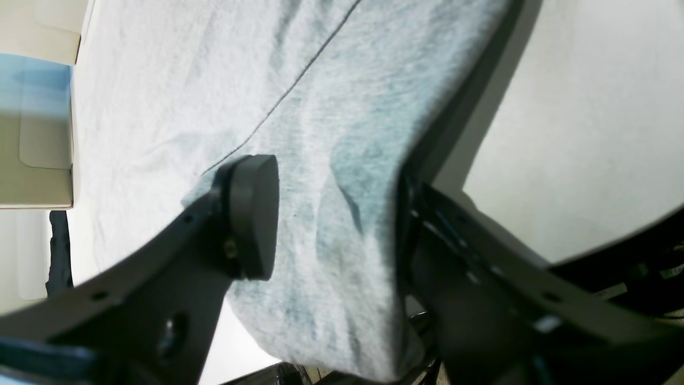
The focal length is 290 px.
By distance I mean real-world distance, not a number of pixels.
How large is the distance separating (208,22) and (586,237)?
0.789 feet

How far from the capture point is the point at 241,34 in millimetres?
177

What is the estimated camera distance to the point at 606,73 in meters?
0.075

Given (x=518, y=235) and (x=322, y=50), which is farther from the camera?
(x=322, y=50)

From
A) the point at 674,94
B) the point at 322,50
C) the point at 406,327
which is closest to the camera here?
the point at 674,94

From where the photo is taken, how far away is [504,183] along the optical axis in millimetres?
91

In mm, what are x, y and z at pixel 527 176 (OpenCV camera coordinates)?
(55, -5, 87)

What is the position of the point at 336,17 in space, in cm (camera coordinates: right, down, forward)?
(-0.3, -7.8, 12.9)

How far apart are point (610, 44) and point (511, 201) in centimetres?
4.7

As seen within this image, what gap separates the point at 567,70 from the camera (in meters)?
0.081

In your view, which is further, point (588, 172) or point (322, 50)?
point (322, 50)

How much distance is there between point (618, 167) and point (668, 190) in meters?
0.011

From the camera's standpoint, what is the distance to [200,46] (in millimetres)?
210

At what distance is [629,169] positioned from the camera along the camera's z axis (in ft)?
0.240

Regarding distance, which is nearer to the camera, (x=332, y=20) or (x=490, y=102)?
(x=490, y=102)

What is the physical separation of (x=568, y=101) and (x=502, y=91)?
0.017 metres

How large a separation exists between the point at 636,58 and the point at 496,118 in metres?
0.034

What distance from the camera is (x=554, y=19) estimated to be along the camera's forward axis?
8.3 centimetres

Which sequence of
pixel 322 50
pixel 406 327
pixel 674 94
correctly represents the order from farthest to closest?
pixel 322 50 > pixel 406 327 > pixel 674 94

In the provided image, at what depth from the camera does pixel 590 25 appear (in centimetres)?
7.7

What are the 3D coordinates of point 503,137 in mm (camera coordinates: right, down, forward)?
(50, -17, 91)

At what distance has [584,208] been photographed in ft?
0.260
